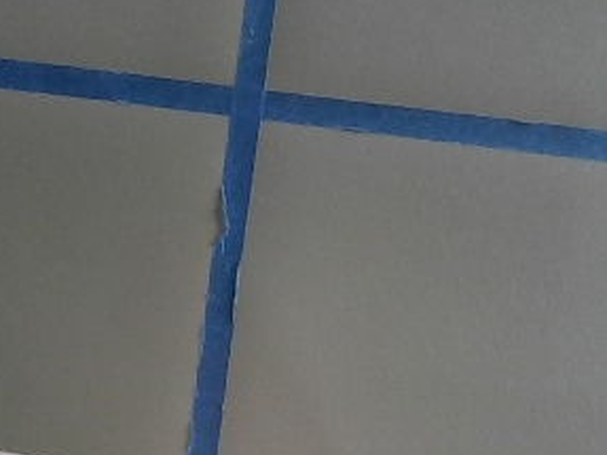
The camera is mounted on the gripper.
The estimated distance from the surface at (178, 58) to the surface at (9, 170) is 67 mm.
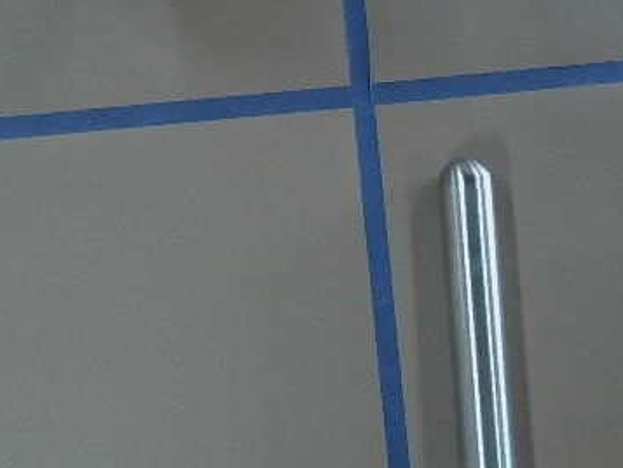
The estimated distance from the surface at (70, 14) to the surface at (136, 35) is 30 mm.
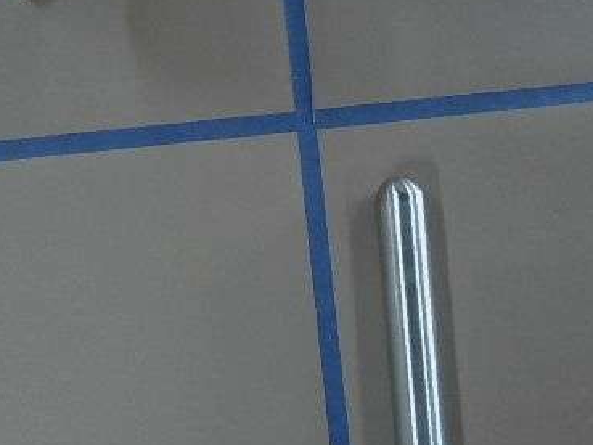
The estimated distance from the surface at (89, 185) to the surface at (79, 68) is 57 mm.
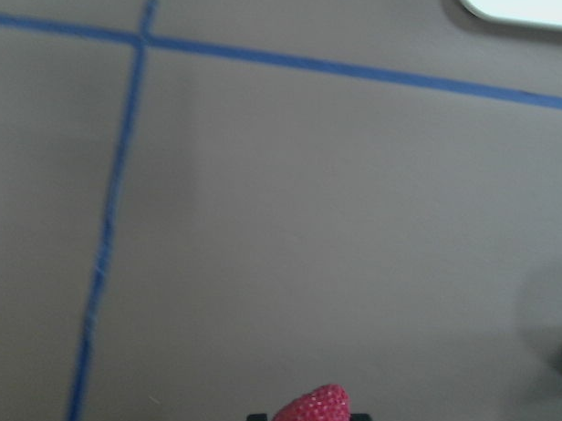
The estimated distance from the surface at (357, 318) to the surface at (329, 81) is 186 mm.
